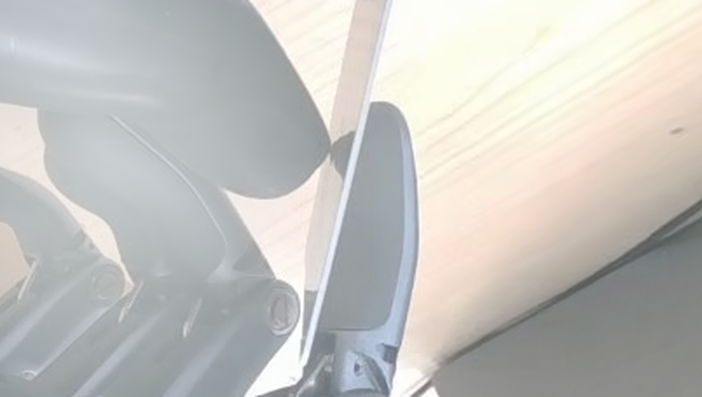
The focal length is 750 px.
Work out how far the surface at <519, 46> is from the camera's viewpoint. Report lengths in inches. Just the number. 10.0
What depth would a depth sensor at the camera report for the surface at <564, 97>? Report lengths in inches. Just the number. 11.2
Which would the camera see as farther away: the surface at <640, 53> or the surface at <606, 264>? surface at <606, 264>
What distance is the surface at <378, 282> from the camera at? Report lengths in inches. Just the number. 5.2
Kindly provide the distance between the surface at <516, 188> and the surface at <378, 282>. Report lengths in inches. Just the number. 7.8
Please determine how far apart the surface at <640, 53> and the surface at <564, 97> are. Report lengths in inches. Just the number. 1.2
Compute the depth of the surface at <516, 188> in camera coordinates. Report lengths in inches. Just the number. 12.6
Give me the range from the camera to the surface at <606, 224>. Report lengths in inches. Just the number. 14.9
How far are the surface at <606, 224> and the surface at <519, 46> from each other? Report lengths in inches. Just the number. 6.2
